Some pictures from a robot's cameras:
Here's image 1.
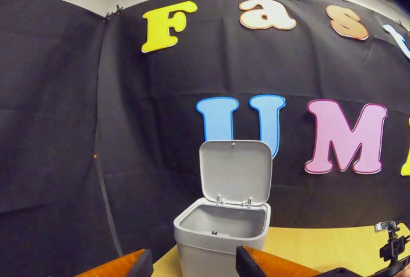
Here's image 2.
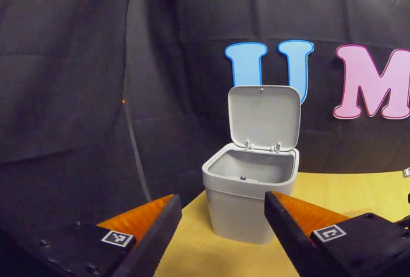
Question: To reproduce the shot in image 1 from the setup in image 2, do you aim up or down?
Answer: Up

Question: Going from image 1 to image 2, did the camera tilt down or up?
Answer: Down

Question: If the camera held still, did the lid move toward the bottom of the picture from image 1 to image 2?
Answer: No

